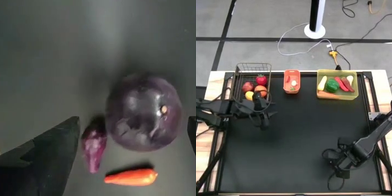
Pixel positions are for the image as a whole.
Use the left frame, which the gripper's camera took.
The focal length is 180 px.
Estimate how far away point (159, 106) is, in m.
0.134
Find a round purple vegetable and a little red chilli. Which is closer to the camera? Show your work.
Round purple vegetable: pixel (144, 112), depth: about 13.3 cm
Little red chilli: pixel (131, 176), depth: about 19.0 cm
Compare the depths: 13.3 < 19.0
Answer: round purple vegetable
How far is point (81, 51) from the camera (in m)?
0.180
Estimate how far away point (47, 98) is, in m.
0.190
